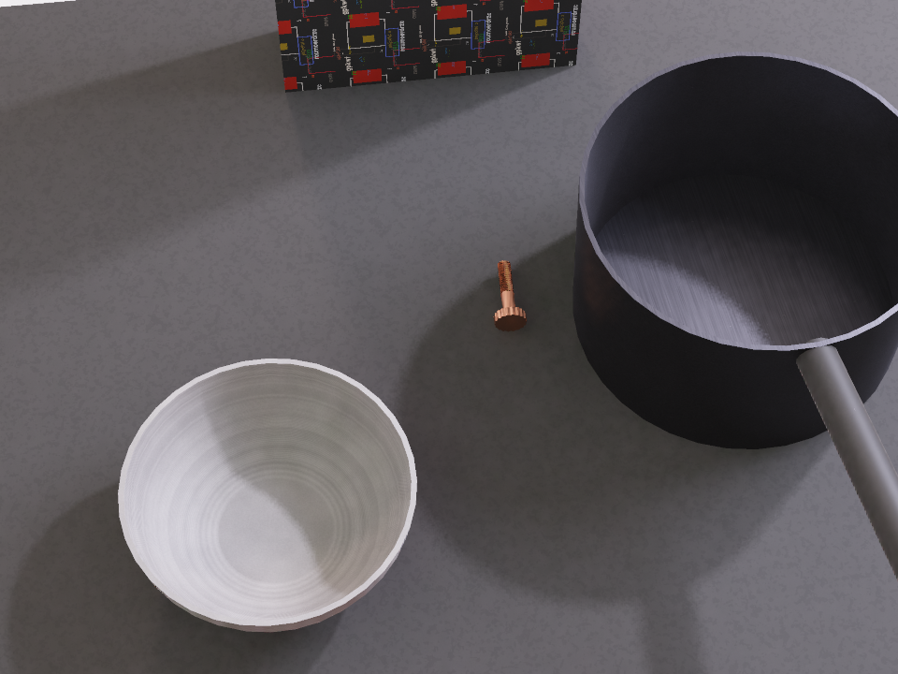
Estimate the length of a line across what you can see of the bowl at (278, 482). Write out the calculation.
Real size ≈ 15.8 cm
Endpoints: (166, 595), (370, 391)
Size in the image = √((370 - 166)² + (595 - 391)²) = 288 px
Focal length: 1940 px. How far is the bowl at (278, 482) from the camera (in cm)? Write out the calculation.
Depth = focal length · real size / size in the image = 1940 · 15.8 / 288 = 106.4 cm
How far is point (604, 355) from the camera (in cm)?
110.6
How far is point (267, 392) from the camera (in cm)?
108.9
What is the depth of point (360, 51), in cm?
121.7
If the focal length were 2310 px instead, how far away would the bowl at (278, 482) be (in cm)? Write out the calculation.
Depth = focal length · real size / size in the image = 2310 · 15.8 / 288 = 126.7 cm
